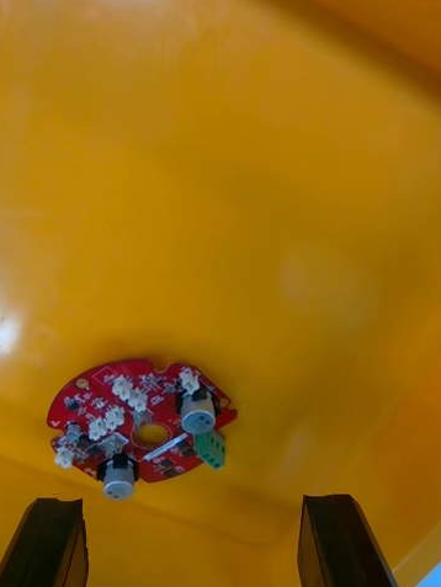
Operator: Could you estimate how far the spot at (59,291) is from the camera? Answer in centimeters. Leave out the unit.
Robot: 22
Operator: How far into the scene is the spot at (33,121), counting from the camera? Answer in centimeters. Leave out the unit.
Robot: 19
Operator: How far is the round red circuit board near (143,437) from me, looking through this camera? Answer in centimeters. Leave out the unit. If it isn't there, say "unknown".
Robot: 25
